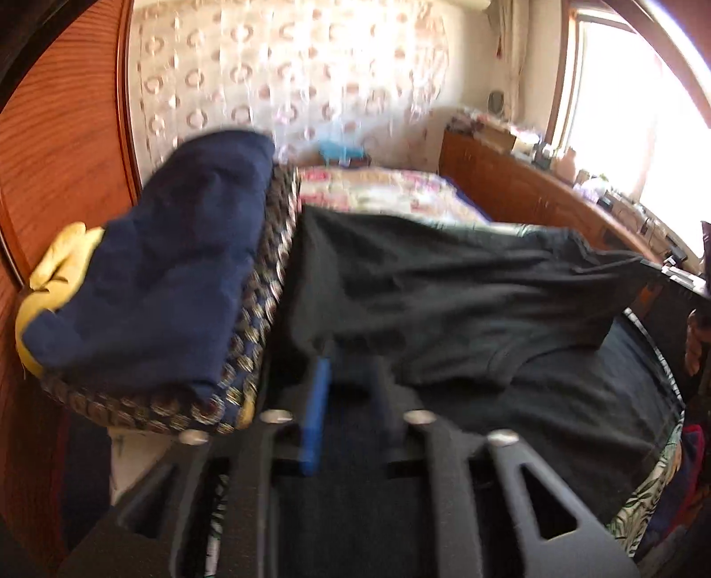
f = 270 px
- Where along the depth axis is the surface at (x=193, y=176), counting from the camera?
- About 18.4 cm.
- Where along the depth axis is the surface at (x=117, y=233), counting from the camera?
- About 14.9 cm.
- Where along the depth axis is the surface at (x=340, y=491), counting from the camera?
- About 10.9 cm.
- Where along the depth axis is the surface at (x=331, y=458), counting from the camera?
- About 12.2 cm.
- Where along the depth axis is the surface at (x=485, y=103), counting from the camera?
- About 162.5 cm.
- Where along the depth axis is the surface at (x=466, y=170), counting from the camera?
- About 168.2 cm.
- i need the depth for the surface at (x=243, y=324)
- About 14.6 cm.
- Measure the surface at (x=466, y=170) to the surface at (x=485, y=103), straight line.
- About 75.5 cm.
